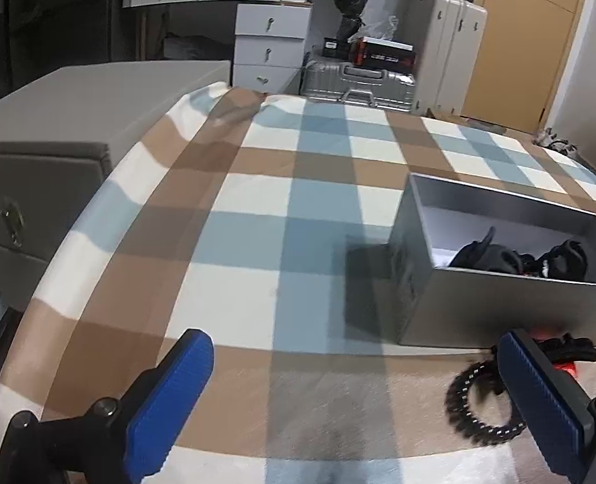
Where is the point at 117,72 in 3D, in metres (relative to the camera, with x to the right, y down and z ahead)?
(-0.325, -0.285, 0.491)

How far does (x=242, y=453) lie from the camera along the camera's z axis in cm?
14.1

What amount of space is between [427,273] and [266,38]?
160.9 centimetres

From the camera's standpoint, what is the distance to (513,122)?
201.5 cm

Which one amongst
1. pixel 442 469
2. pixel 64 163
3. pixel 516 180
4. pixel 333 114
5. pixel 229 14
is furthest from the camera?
pixel 229 14

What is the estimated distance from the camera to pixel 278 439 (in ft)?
0.487

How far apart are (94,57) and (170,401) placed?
2007mm

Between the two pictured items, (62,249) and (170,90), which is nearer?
(62,249)

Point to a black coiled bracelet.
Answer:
(478,406)

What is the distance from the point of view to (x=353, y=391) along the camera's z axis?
0.560 ft

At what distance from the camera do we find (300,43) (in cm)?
144.5

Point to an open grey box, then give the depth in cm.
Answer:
(517, 309), 16.5 cm

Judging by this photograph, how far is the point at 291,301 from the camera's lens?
21.7cm

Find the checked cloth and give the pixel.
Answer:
(264,246)

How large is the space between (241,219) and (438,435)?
210 mm

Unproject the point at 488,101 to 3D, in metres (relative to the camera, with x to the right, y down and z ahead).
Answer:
(1.257, -0.959, 1.954)

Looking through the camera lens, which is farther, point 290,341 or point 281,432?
point 290,341

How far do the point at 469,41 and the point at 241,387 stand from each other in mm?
1733

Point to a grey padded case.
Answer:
(49, 156)

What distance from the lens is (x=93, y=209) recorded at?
242mm

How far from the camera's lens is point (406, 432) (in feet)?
0.497
